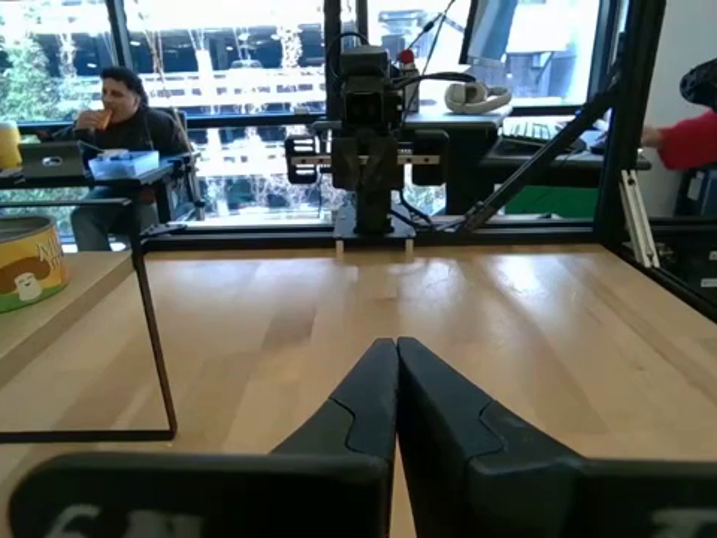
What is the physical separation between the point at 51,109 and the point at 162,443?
11.688ft

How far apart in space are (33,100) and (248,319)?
347.6 cm

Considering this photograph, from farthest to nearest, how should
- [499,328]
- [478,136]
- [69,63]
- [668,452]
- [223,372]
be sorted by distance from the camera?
[69,63] → [478,136] → [499,328] → [223,372] → [668,452]

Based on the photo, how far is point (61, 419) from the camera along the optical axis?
37.7cm

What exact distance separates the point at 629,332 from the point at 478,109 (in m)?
0.930

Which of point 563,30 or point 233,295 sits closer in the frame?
point 233,295

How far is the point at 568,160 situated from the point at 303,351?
857 mm

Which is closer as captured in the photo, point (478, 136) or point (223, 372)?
point (223, 372)

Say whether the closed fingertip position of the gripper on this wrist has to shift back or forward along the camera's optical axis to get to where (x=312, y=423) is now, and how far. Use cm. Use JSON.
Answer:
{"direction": "back", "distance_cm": 4.4}

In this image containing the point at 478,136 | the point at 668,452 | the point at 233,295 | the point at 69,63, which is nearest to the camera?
the point at 668,452

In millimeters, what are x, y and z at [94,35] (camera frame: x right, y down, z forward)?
(-1686, -1492, 3029)

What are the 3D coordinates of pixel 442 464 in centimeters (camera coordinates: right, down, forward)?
(1.2, 2.8, 6.9)

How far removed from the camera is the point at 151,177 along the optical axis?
2.023 meters

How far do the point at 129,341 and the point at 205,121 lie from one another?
9.884 ft

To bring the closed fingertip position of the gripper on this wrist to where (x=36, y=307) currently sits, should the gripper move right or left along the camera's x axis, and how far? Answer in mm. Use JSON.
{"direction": "left", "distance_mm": 163}

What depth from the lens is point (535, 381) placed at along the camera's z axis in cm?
41.6

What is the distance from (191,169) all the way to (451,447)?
2710mm

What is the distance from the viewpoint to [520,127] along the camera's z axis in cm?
129.2

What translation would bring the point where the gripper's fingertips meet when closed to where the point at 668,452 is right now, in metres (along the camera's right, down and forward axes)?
(0.207, 0.107, 0.226)

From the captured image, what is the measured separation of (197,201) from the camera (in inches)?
111.82

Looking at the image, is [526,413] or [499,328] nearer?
[526,413]

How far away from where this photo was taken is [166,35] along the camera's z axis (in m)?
3.083

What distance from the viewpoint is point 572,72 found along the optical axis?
331.4 centimetres

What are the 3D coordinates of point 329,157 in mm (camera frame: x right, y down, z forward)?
(-34, -127, 554)

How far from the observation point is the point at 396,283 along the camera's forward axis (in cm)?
62.5

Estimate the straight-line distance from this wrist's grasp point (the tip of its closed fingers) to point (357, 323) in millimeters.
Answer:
415

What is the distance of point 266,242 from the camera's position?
77.4 centimetres
